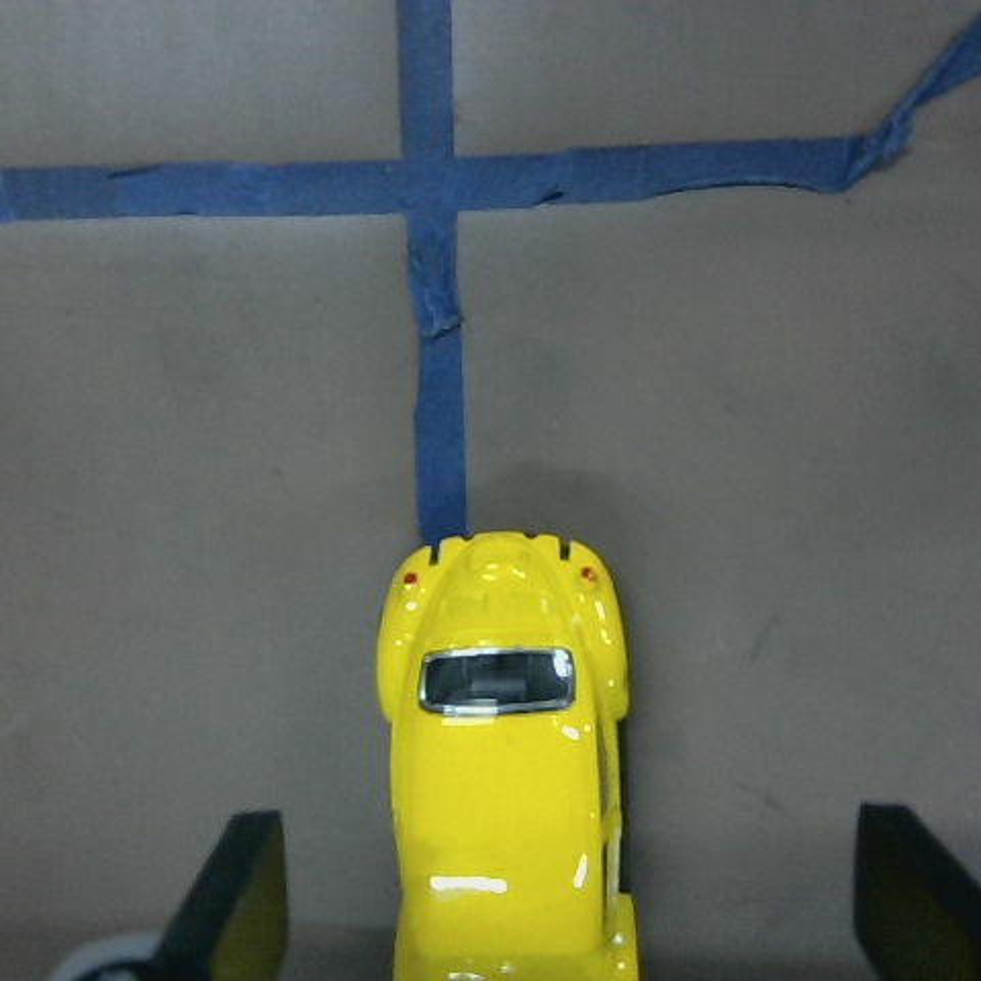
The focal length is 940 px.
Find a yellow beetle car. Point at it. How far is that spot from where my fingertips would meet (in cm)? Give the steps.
Where the fingertips would meet: at (566, 839), depth ≈ 16.0 cm
Yellow beetle car: at (501, 648), depth ≈ 16.1 cm
Ahead = object depth − fingertip depth = 16.1 − 16.0 = 0.1 cm
Right of the fingertips ≈ -1.1 cm
Down from the fingertips ≈ -3.2 cm
Total distance = √(ahead² + right² + down²) = √(0.1² + (-1.1)² + (-3.2)²) = 3.4 cm
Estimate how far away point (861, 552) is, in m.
0.185
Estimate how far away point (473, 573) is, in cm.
16.7
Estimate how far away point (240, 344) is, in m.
0.189
